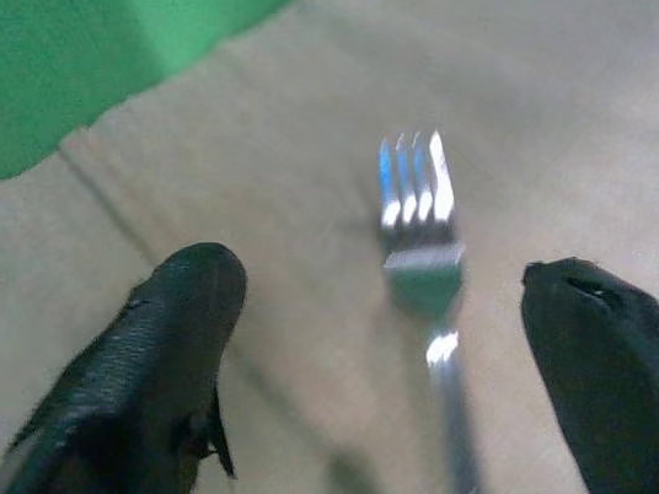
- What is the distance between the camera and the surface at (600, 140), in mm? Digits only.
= 202
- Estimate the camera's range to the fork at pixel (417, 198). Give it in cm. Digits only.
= 20
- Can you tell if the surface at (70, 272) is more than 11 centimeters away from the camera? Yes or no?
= yes
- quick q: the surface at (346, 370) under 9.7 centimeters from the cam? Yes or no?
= no
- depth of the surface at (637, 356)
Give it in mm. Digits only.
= 68
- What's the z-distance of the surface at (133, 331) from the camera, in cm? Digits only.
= 7
